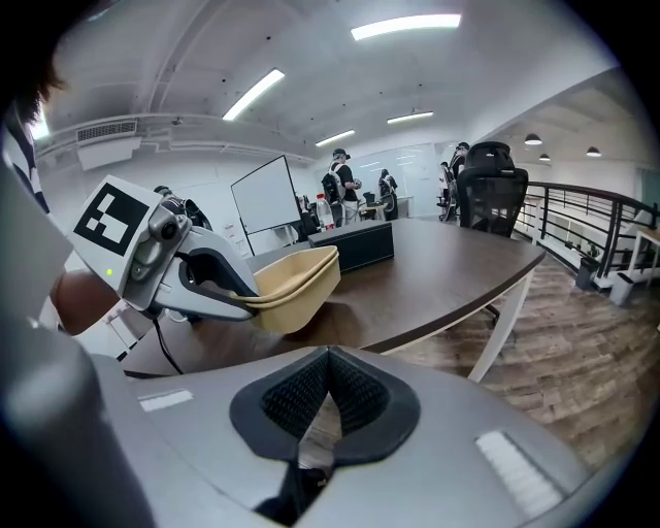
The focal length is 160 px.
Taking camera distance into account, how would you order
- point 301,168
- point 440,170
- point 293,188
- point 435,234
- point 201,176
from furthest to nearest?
point 301,168
point 440,170
point 201,176
point 293,188
point 435,234

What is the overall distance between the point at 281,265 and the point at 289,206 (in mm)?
2022

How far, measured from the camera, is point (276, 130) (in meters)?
3.429

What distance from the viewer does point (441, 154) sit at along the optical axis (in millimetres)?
3469

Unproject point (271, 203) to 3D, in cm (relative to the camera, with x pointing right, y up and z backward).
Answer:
(-87.0, 91.5, -214.0)

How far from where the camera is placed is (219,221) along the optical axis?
2693 millimetres

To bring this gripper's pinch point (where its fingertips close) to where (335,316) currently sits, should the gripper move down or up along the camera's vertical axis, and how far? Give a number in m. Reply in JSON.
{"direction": "down", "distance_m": 0.032}

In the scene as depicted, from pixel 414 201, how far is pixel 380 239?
5049 mm

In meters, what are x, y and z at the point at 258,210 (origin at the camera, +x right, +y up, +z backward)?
(-1.150, 0.870, -2.282)

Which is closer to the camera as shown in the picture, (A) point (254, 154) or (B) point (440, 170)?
(A) point (254, 154)

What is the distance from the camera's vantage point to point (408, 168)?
401.5 cm

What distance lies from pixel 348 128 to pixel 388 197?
8.507ft

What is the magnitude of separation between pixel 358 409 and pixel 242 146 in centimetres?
427.5

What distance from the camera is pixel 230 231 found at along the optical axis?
2.929 meters

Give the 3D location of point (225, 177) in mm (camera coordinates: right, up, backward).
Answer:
(-2278, 1898, -2742)

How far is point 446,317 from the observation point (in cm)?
19.4

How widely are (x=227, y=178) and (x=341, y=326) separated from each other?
3968 millimetres

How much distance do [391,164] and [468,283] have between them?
5.259 metres

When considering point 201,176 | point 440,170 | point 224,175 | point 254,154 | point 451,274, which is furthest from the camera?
point 440,170

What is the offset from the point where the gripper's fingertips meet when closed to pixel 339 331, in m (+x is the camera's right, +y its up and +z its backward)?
(0.021, -0.045, -0.114)

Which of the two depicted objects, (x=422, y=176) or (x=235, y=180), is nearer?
(x=235, y=180)

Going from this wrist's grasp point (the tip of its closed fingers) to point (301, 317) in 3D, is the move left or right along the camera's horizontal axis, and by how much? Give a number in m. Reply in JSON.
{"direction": "left", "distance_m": 0.026}

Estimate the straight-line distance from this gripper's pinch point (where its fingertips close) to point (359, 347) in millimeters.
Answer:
107

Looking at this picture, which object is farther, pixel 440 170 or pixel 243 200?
pixel 440 170

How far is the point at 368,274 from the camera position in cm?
36.2

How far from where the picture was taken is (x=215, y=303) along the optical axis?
5.21 inches

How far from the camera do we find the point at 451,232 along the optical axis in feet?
1.694
